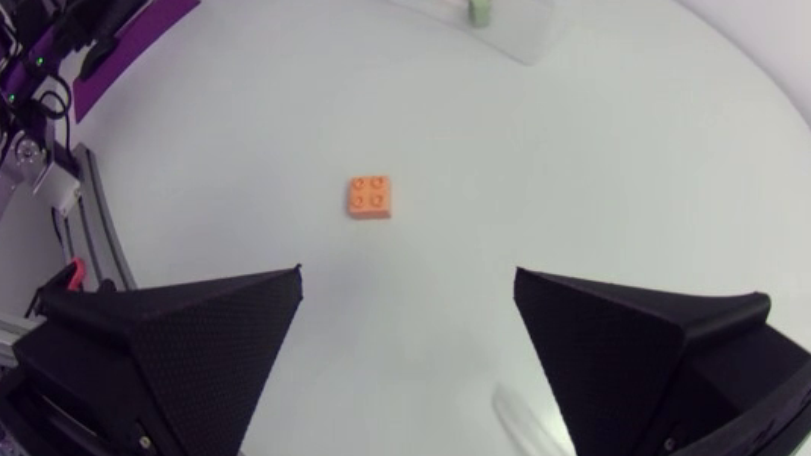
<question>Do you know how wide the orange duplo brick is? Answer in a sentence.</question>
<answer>For the orange duplo brick, the width is 34 mm.</answer>
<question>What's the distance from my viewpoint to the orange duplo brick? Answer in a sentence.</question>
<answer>From where the picture was taken, the orange duplo brick is about 291 mm away.</answer>
